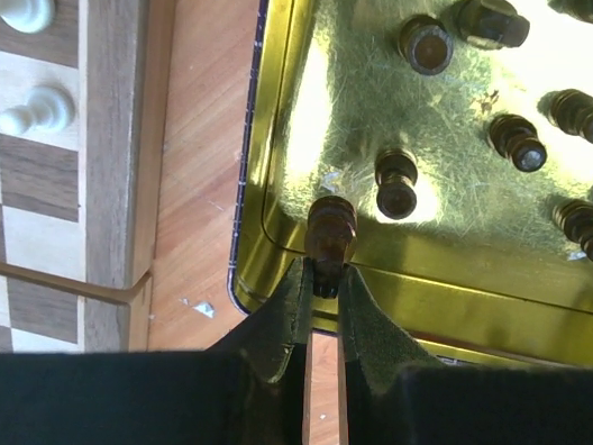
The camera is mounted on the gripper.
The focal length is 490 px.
- point (182, 303) vs point (455, 3) depth delta: 7.8 cm
- point (530, 309) vs point (427, 48) depth delta: 6.0 cm
- point (160, 203) vs point (85, 151) depth delta: 3.5 cm
- depth of point (28, 203): 19.4 cm
